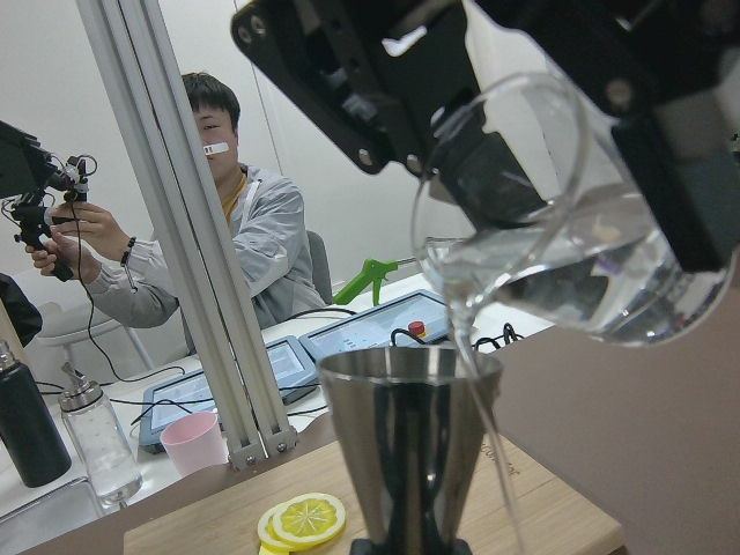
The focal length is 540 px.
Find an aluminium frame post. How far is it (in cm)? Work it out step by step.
Location: (191, 231)
Edge pixels: (158, 234), (223, 213)
Apparent size = √((223 - 158)² + (234 - 213)²) = 68 px
Physical size ≈ 5.9 cm
Depth = focal length · physical size / apparent size = 540 · 5.9 / 68 = 46.9 cm
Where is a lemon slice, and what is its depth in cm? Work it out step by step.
Location: (306, 518)
Edge pixels: (274, 533), (343, 505)
Apparent size = √((343 - 274)² + (533 - 505)²) = 74 px
Physical size ≈ 5.7 cm
Depth = focal length · physical size / apparent size = 540 · 5.7 / 74 = 41.6 cm
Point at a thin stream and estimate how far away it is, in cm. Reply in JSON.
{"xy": [485, 422], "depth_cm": 13.0}
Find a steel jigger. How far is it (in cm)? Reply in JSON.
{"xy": [405, 429], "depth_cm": 12.0}
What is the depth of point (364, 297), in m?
1.305
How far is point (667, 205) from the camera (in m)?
0.114
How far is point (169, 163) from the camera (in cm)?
47.1
